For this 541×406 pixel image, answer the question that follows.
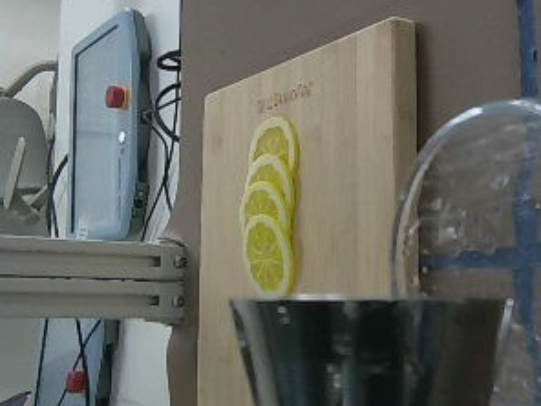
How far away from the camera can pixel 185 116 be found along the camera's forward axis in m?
0.751

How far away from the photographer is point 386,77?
485 mm

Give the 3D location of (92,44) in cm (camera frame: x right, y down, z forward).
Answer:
(-24.9, -22.2, 119.8)

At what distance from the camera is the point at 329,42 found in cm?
56.6

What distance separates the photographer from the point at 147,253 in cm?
70.0

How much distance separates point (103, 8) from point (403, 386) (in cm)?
121.8

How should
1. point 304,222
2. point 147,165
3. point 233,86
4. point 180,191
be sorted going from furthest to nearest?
1. point 147,165
2. point 180,191
3. point 233,86
4. point 304,222

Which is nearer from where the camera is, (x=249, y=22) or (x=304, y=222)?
(x=304, y=222)

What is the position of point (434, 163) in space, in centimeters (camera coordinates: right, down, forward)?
(3.6, -0.9, 18.8)

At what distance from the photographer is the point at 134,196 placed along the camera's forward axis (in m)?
1.051

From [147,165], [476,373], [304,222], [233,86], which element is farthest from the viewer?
[147,165]

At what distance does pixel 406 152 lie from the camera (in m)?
0.477

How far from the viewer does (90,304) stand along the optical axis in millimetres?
676

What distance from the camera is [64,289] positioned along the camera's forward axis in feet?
2.177

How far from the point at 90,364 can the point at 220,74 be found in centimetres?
54.7

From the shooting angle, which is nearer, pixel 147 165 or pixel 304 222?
pixel 304 222

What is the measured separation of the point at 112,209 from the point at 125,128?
104mm

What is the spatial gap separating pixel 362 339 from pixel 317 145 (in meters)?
0.437

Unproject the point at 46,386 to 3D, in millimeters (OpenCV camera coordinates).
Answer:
(-319, 262, 1234)

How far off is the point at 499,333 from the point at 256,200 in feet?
1.509

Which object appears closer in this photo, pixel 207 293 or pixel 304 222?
pixel 304 222

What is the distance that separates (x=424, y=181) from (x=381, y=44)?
31.4 cm

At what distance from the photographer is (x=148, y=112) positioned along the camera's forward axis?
105.1 cm
